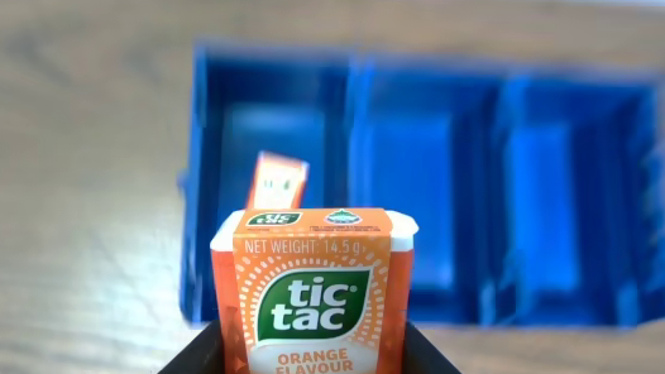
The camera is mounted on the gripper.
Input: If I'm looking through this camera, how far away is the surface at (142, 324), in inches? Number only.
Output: 11.3
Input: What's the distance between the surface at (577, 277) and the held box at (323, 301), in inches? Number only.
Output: 13.0
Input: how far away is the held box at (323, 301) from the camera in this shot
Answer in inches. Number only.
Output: 2.9
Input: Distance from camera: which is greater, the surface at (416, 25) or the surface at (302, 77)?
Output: surface at (416, 25)
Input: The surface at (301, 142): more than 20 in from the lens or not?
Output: nope
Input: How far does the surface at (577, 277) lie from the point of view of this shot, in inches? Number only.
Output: 13.2
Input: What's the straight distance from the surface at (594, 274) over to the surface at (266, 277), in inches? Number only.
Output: 12.7
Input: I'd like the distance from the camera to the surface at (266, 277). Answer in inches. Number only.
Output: 2.8
